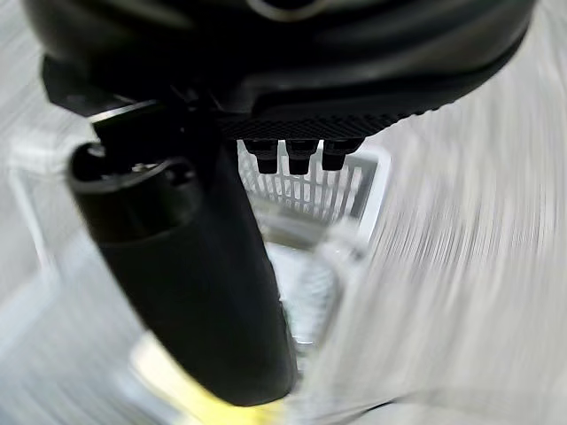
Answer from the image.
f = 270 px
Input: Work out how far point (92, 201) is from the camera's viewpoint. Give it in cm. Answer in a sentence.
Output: Point (92, 201) appears at a camera distance of 5.4 centimetres.
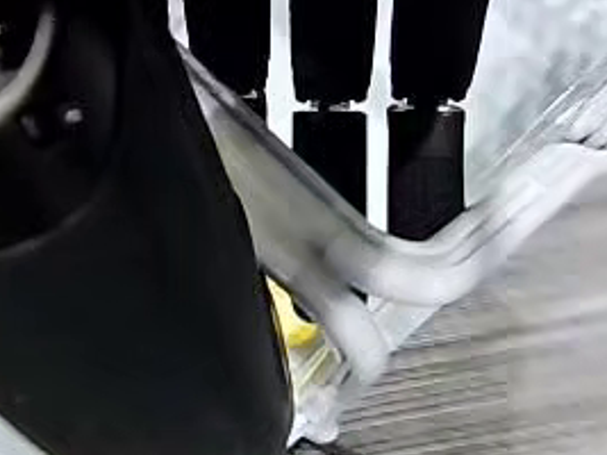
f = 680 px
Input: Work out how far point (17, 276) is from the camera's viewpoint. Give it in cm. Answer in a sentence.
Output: Point (17, 276) appears at a camera distance of 6.3 centimetres.
